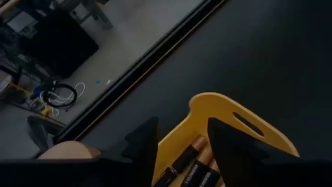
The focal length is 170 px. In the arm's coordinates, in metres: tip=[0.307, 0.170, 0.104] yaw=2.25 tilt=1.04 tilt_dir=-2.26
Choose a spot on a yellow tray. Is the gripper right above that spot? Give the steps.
Yellow tray: at (243, 124)
Where the gripper would land: (204, 162)
Gap right in the picture ≈ 0.044 m
Gap up in the picture ≈ 0.022 m
Picture right, in the arm's axes = (cos(yaw), sin(yaw)) = (cos(2.25), sin(2.25)) = (-0.628, 0.778)
Picture up, in the arm's axes = (-sin(yaw), cos(yaw)) = (-0.778, -0.628)
Move = gap right × picture right + gap up × picture up = 0.044 × (-0.628, 0.778) + 0.022 × (-0.778, -0.628) = (-0.045, 0.020) m
Target = tip + move = (0.307, 0.170) + (-0.045, 0.020) = (0.262, 0.190) m
Distance to move = √((-0.045)² + 0.020²) = 0.049 m
Lined up (within 0.02 m)? 0.049 ≥ 0.02, so no
